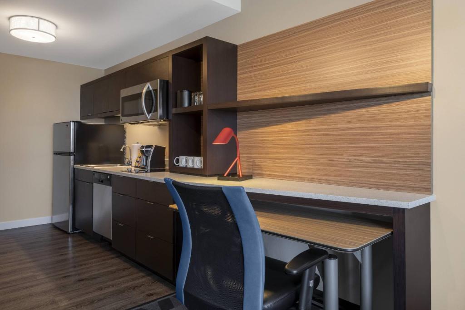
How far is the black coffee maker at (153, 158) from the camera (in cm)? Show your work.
Edges: (138, 158), (165, 158)
Physical size ≈ 27.5 cm
Apparent size = 165 - 138 = 27 px
Focal length ≈ 320 px
Distance from the camera = focal length × physical size / apparent size = 320 × 27.5 / 27 = 325.9 cm
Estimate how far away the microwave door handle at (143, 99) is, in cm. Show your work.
Edges: (148, 82), (148, 119)
Physical size ≈ 36.1 cm
Apparent size = 119 - 82 = 37 px
Distance from the camera = focal length × physical size / apparent size = 320 × 36.1 / 37 = 312.2 cm
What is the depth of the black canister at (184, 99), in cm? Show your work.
Edges: (183, 89), (183, 107)
Physical size ≈ 16.2 cm
Apparent size = 107 - 89 = 18 px
Distance from the camera = focal length × physical size / apparent size = 320 × 16.2 / 18 = 288.0 cm
